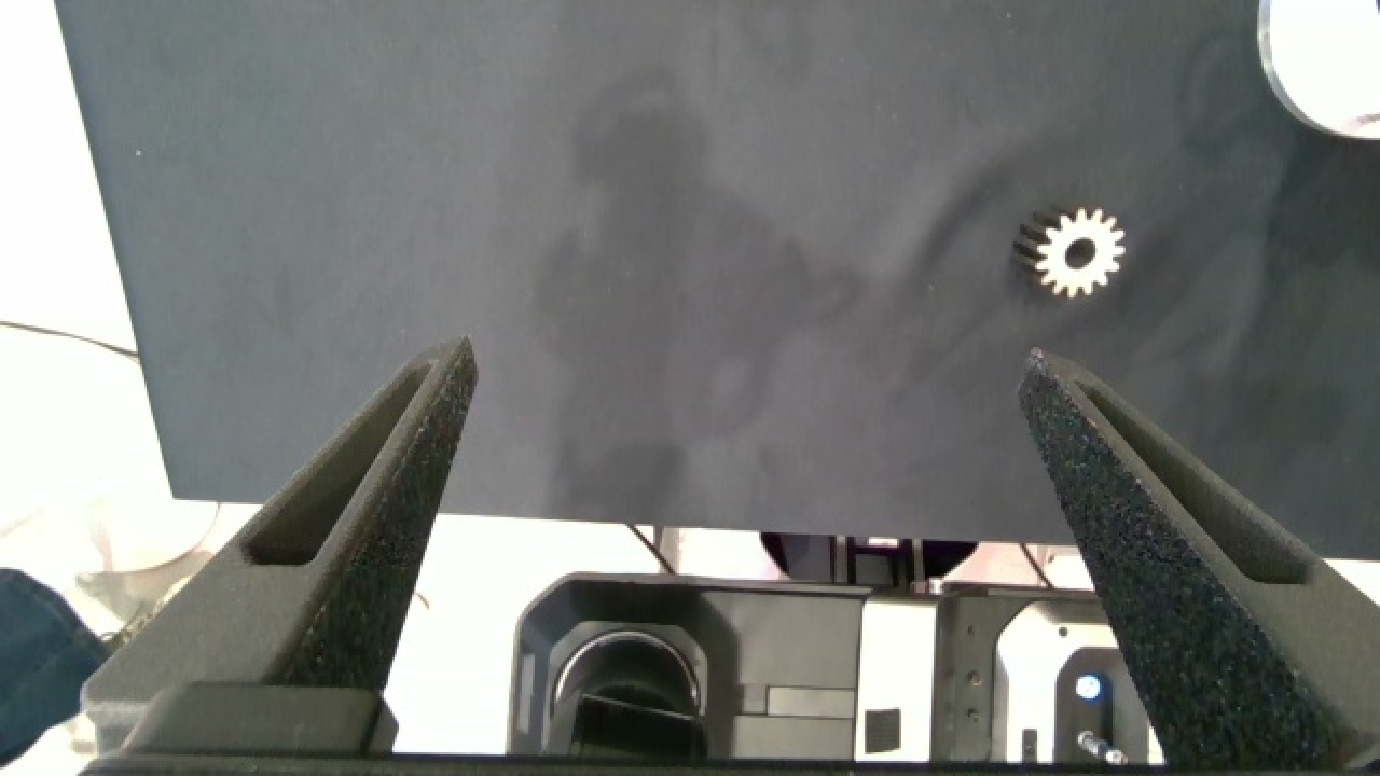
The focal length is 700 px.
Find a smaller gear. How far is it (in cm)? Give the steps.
Pixel: (1070, 248)
Opposite edges: (1067, 213), (1076, 297)
Size in pixels = sqrt((1076 - 1067)**2 + (297 - 213)**2) = 84 px
Real size ~ 4.1 cm
Depth = focal length * real size / size in pixels = 700 * 4.1 / 84 = 34.2 cm
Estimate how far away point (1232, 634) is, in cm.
7.4
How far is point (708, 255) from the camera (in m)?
0.350
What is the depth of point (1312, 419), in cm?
39.4
